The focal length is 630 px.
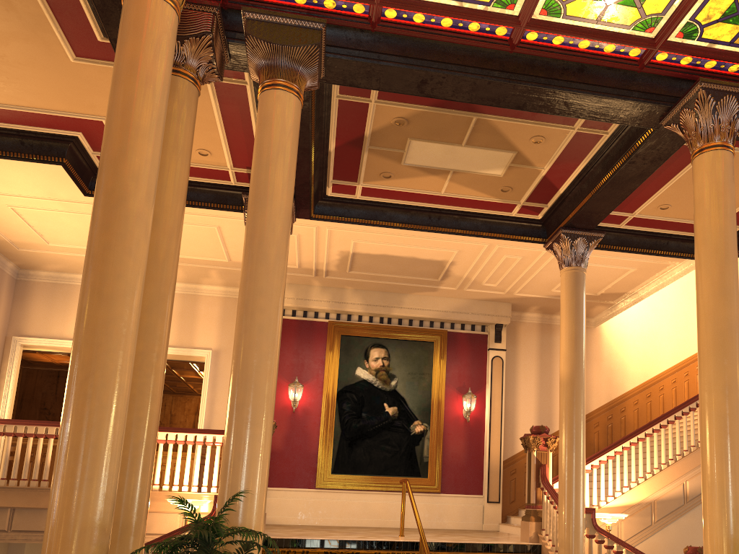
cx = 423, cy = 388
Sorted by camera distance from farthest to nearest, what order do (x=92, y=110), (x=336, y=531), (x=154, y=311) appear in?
(x=336, y=531)
(x=92, y=110)
(x=154, y=311)

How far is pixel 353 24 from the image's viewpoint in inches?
214

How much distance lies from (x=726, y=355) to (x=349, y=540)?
215 inches

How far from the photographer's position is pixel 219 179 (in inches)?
328

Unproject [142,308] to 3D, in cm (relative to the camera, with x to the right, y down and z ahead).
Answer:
(-203, -59, 460)

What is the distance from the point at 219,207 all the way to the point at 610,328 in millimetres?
9306

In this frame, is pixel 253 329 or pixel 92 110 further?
pixel 92 110

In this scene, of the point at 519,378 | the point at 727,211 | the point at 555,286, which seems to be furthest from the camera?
the point at 519,378

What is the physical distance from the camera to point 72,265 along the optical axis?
39.7ft

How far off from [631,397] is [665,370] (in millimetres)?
1087

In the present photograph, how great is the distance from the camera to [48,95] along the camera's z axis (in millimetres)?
6668

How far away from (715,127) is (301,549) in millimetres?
6849

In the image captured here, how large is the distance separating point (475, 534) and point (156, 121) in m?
8.84

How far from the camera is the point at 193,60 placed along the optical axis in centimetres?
500

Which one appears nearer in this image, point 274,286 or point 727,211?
point 274,286

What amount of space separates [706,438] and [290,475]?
8.79 m

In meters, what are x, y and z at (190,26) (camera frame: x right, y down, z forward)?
(-1.81, -2.82, 4.88)

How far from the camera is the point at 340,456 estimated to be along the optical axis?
12.7 meters

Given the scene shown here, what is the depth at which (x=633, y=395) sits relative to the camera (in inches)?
561

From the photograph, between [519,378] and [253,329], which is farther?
[519,378]

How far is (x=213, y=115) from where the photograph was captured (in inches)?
272

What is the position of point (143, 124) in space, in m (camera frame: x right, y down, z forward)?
(-1.78, -1.69, 4.00)

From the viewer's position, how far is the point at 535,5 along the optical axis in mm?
5177
